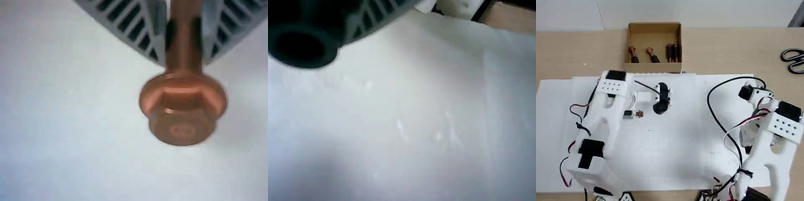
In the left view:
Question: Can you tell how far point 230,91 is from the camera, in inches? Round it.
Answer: 7 inches

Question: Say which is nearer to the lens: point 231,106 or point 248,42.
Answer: point 248,42

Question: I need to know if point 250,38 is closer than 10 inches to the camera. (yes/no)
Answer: yes

